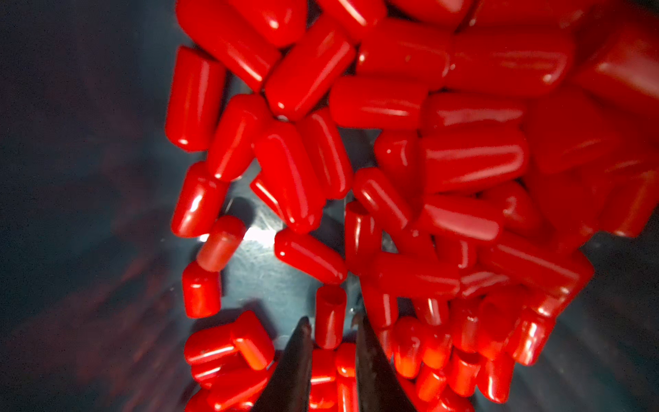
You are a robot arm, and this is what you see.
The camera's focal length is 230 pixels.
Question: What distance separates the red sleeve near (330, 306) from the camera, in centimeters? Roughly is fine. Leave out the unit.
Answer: 9

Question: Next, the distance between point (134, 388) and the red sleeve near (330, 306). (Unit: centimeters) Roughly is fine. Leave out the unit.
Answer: 7

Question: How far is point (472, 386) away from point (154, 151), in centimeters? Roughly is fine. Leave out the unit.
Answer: 15

